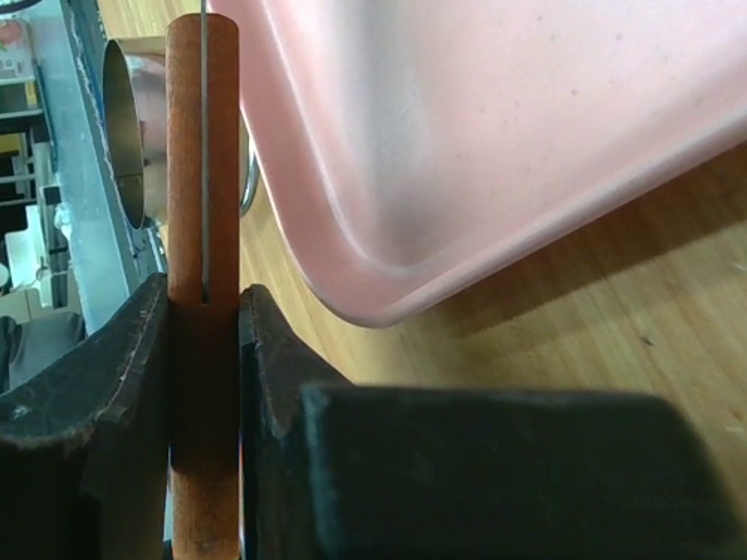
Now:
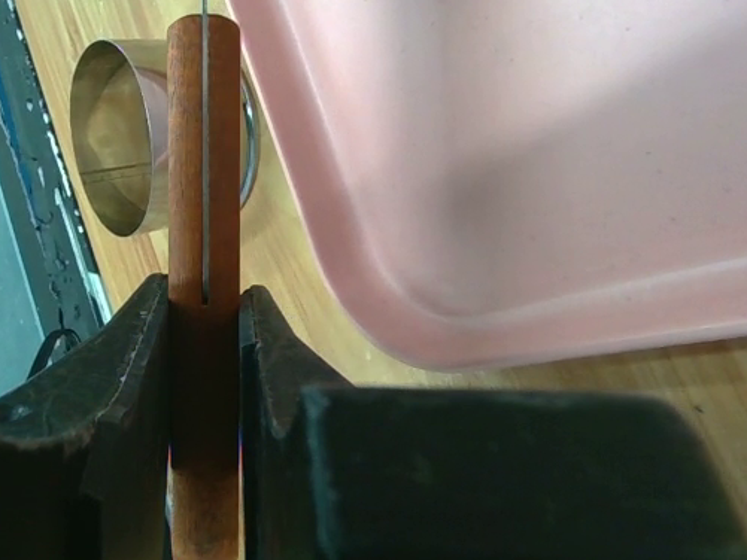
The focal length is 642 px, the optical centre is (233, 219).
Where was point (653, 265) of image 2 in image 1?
[569, 157]
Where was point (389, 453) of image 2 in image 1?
on the gripper
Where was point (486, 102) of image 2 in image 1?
[405, 13]
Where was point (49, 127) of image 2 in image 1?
hidden
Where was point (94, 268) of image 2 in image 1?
hidden
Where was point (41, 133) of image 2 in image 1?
hidden
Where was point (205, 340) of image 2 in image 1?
on the gripper
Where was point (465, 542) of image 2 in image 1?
on the gripper
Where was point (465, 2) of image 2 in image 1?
out of view
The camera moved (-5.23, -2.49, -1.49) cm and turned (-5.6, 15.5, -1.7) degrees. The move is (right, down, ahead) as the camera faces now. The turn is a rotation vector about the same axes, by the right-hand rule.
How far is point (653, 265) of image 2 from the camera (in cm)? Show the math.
Same point in image 1: (569, 157)
Lens distortion: small
Corrected for the turn = (569, 157) rotated by (5.6, -15.5, 1.7) degrees = (376, 108)
Shift in x = 376 - 653 = -277 px
Pixels from centre = 376 - 233 = 143 px
Depth = (focal length * move right - pixels from centre * move ahead) / shift = (642 * (-5.23) - 143 * (-1.49)) / (-277) = (-3357.66 - (-213.07)) / (-277) = -3144.59 / (-277) = 11.4 cm
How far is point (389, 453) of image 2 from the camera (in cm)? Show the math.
Same point in image 1: it moves with the camera, so can't triangulate
Estimated depth ~ 3.2 cm
